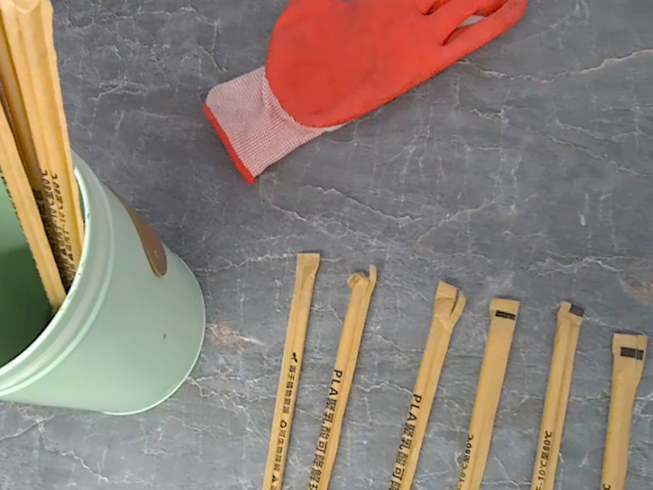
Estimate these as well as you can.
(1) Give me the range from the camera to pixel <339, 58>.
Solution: 38.4 centimetres
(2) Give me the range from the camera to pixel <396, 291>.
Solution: 34.7 centimetres
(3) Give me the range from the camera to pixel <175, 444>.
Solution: 32.6 centimetres
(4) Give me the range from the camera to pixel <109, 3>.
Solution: 42.6 centimetres
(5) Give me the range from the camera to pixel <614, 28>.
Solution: 38.8 centimetres
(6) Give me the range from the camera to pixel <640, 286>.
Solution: 34.1 centimetres
